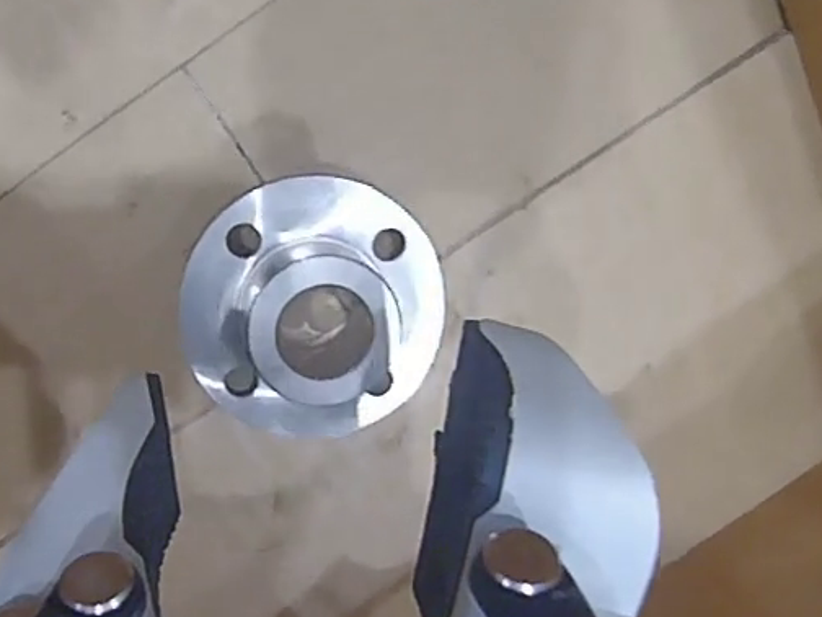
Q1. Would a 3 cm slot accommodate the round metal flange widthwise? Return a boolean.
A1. False

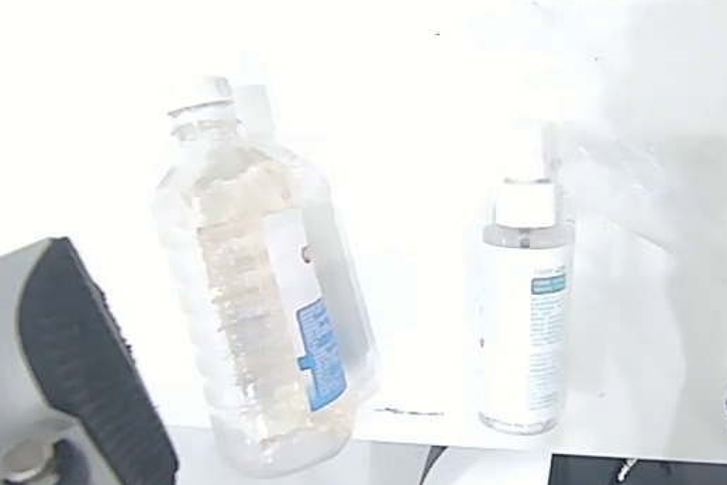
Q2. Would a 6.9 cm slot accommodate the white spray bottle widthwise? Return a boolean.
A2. True

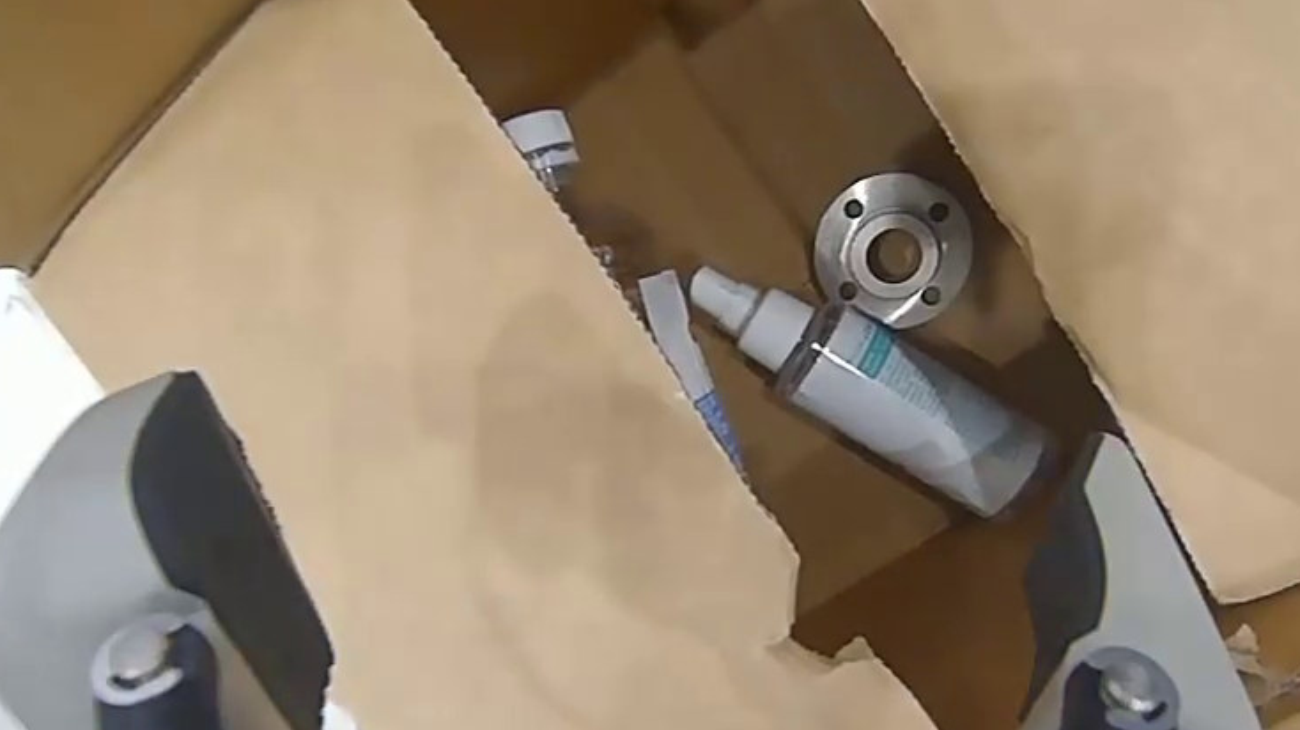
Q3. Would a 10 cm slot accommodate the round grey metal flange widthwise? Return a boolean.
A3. True

